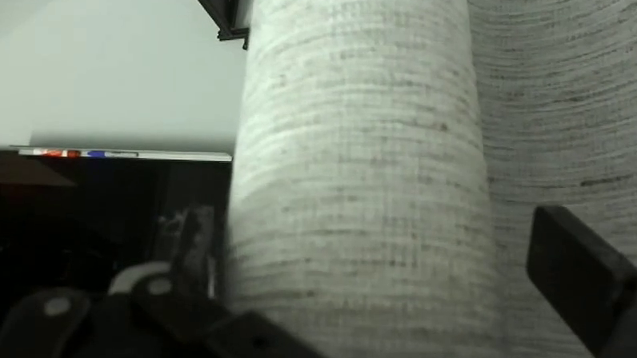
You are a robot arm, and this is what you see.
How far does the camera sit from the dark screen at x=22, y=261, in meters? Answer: 1.471 m
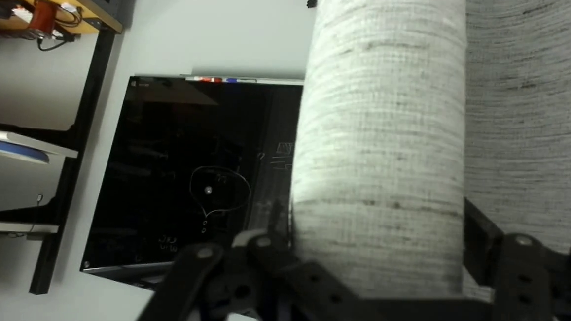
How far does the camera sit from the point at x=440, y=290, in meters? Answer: 0.114 m
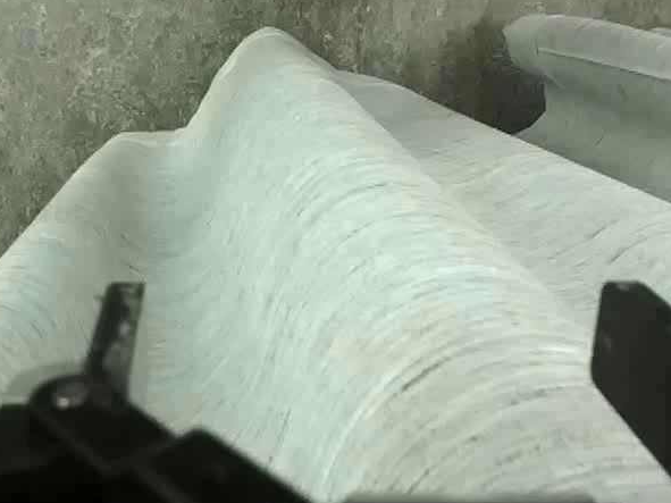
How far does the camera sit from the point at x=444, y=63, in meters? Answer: 1.576 m
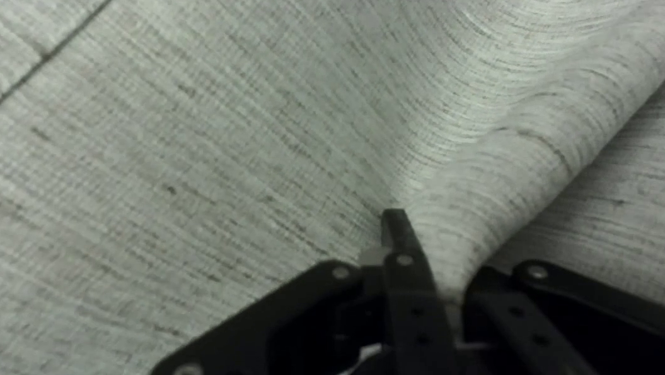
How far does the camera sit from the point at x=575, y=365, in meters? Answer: 0.082 m
